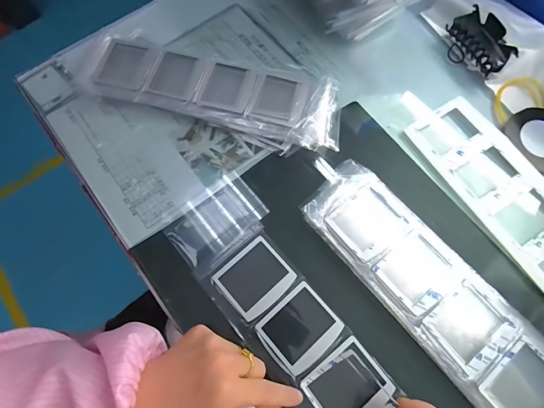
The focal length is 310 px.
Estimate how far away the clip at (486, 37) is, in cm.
39.1
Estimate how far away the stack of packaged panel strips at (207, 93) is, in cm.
38.4
